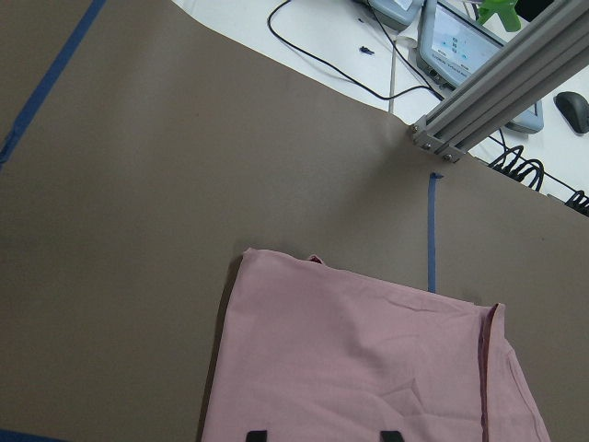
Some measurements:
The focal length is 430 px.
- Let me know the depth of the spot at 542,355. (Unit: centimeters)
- The camera is 47.3 cm from the spot at 542,355.
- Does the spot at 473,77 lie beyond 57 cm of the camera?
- No.
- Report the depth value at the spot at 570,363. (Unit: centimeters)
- The depth is 48.6 cm.
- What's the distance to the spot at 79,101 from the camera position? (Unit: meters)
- About 0.358 m.
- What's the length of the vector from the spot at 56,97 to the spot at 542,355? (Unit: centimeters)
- About 54.6 cm.
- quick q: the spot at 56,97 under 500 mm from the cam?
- Yes.
